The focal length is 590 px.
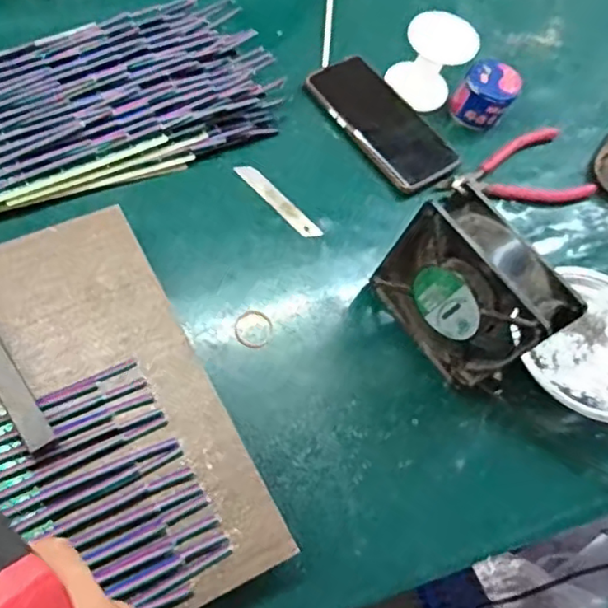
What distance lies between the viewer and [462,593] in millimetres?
1112

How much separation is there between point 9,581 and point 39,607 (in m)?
0.01

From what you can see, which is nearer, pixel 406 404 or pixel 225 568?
pixel 225 568

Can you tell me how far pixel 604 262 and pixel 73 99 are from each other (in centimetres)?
51.9

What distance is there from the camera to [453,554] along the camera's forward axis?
45.4cm

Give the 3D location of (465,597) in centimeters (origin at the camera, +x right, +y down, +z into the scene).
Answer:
(26.6, 51.7, 110.7)

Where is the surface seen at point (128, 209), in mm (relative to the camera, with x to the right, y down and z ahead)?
(-157, -83, 502)

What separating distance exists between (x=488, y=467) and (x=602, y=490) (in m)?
0.09

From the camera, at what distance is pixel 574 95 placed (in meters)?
0.72

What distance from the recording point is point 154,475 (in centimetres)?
38.1

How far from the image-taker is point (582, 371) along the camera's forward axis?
545 millimetres

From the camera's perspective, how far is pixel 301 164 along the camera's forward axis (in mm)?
586

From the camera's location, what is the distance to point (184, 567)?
36.1 centimetres

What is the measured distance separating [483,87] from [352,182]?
16.6 centimetres

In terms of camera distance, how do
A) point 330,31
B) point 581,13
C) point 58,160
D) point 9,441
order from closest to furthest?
point 9,441 → point 58,160 → point 330,31 → point 581,13

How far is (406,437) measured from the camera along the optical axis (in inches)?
19.02

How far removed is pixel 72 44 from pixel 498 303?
0.45 meters

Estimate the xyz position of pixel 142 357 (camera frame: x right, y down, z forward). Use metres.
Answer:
(-0.122, 0.040, 0.420)

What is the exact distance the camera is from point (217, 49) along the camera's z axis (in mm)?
586

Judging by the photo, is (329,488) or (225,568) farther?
(329,488)

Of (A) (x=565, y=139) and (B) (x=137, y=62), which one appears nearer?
(B) (x=137, y=62)

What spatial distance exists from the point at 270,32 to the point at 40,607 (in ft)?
2.04

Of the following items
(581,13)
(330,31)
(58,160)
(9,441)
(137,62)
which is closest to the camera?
(9,441)
